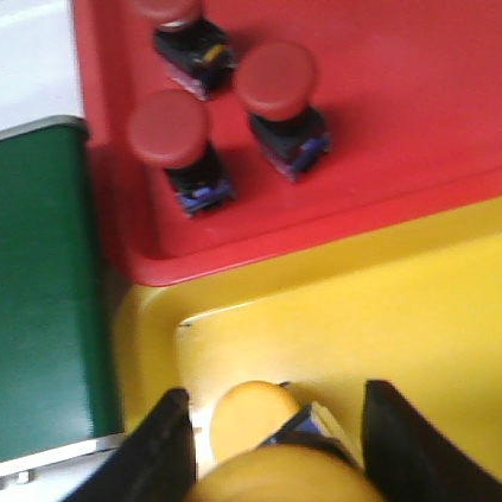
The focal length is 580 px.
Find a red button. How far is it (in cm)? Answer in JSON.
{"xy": [170, 127], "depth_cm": 26.3}
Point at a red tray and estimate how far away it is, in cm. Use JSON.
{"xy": [455, 103], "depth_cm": 33.3}
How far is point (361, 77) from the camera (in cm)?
34.3
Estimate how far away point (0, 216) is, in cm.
27.4
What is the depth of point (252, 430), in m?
0.228
